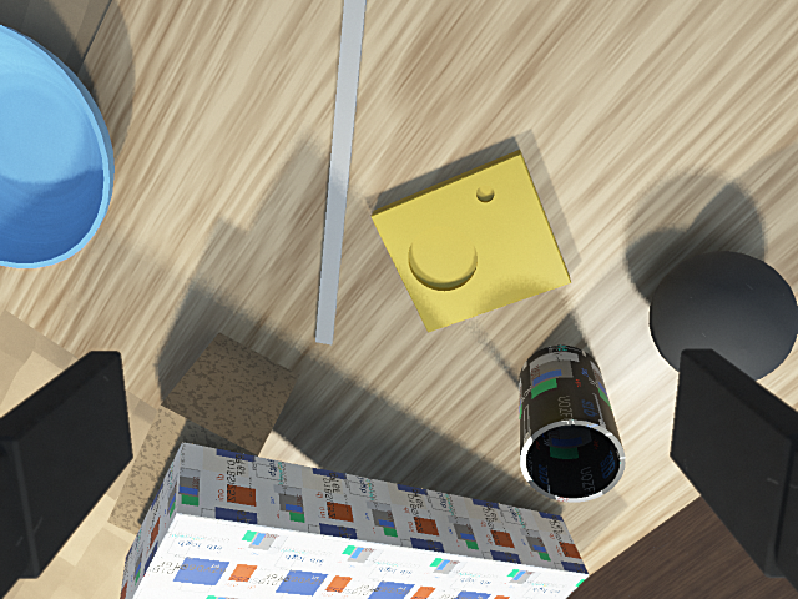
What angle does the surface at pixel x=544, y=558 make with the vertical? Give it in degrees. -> 0
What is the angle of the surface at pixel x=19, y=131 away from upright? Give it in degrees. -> 90
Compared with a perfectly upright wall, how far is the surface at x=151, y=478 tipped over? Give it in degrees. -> 90
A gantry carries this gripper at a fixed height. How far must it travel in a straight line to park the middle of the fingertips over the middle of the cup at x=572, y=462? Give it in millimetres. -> 155
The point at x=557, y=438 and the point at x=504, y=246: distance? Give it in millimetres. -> 116
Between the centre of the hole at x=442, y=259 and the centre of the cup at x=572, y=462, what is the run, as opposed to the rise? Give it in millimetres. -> 105
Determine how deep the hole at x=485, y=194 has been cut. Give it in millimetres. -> 3
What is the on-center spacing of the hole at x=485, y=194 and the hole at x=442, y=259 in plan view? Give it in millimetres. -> 43
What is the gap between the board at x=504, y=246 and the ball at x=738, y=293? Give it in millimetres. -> 41
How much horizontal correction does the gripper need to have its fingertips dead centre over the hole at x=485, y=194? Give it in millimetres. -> 30
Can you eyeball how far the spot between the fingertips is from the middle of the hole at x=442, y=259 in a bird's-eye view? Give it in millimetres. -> 65
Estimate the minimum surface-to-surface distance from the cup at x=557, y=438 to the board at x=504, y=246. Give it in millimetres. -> 38
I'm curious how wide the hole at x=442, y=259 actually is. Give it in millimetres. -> 38
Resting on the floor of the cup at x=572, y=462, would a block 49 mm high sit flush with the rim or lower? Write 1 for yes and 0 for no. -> 1
